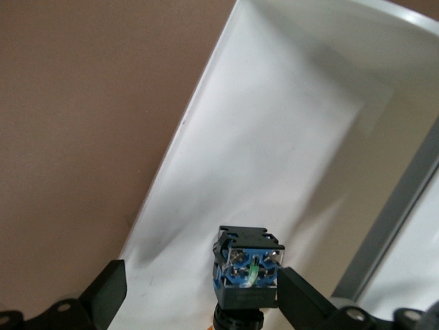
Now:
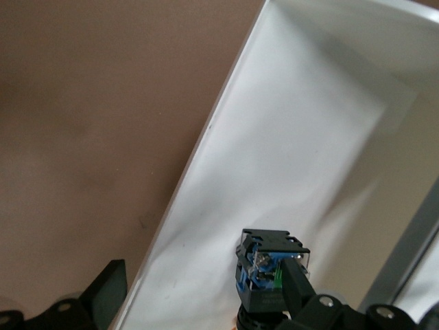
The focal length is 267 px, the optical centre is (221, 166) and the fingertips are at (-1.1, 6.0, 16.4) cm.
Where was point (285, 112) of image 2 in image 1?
[260, 109]
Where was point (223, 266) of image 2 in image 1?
[200, 263]
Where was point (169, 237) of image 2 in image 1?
[145, 234]
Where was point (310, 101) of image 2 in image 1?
[286, 98]
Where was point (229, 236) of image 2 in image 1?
[206, 233]
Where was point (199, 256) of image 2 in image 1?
[175, 254]
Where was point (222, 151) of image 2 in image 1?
[197, 147]
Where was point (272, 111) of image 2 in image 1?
[248, 108]
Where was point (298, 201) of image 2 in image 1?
[274, 199]
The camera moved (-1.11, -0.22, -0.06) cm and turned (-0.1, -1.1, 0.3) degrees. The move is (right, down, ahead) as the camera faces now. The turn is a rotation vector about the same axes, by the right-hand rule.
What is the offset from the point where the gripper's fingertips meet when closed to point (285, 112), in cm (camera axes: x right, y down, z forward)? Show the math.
Same point in image 1: (260, 109)
Lens distortion: small
Corrected for the turn = (260, 109) rotated by (0.1, 1.1, -0.3) degrees = (265, 108)
Parallax in x = 265 − 285 = -20 px
Pixels from centre = 265 − 221 = 44 px
Depth = (focal length × move right − pixels from centre × move ahead) ÷ parallax = (267 × (-1.11) − 44 × (-0.06)) ÷ (-20) = (-296.37 − (-2.64)) ÷ (-20) = -293.73 ÷ (-20) = 14.7 cm
Right of the camera = (x − centre x) × depth ÷ focal length = (285 − 221) × 14.7 ÷ 267 = 3.5 cm
Down from the camera = (y − centre y) × depth ÷ focal length = (112 − 166) × 14.7 ÷ 267 = -3.0 cm
From the fingertips = (right, down, depth) − fingertips = (3.5, -3.0, 14.7) − (-1.1, 6.0, 16.4) = (4.6, -9.0, -1.7) cm
If I closed now, would that point be between the fingertips? no
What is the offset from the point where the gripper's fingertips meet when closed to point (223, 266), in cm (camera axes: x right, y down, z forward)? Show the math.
Same point in image 1: (200, 263)
Lens distortion: small
Corrected for the turn = (200, 263) rotated by (0.1, 1.1, -0.3) degrees = (206, 262)
Parallax in x = 206 − 223 = -17 px
Pixels from centre = 206 − 221 = -15 px
Depth = (focal length × move right − pixels from centre × move ahead) ÷ parallax = (267 × (-1.11) − (-15) × (-0.06)) ÷ (-17) = (-296.37 − 0.9) ÷ (-17) = -297.27 ÷ (-17) = 17.5 cm
Right of the camera = (x − centre x) × depth ÷ focal length = (223 − 221) × 17.5 ÷ 267 = 0.1 cm
Down from the camera = (y − centre y) × depth ÷ focal length = (266 − 166) × 17.5 ÷ 267 = 6.6 cm
From the fingertips = (right, down, depth) − fingertips = (0.1, 6.6, 17.5) − (-1.1, 6.0, 16.4) = (1.2, 0.6, 1.1) cm
If I closed now, would that point be between the fingertips? maybe
